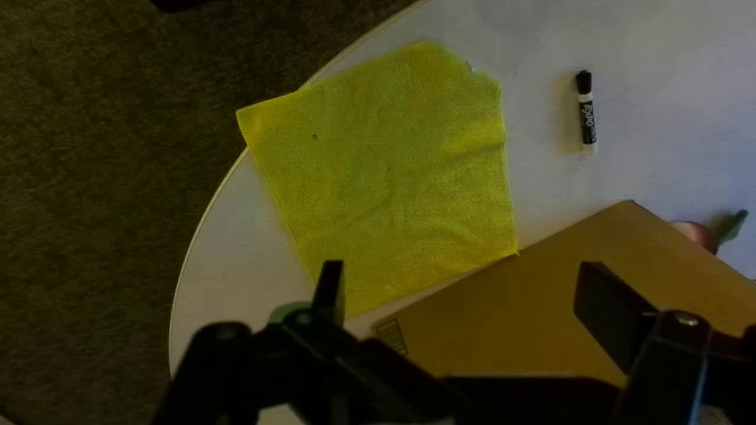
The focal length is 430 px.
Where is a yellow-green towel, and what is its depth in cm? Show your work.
Pixel: (376, 145)
Opposite edges: (283, 217), (504, 133)
Span in the image = √((504 - 283)² + (217 - 133)²) = 236 px
Physical span ≈ 32.5 cm
Depth = focal length · physical span / span in the image = 430 · 32.5 / 236 = 59.2 cm
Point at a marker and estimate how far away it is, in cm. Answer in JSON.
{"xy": [583, 75], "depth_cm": 57.1}
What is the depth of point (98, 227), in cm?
143.3
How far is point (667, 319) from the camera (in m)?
0.116
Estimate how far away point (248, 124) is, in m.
0.524
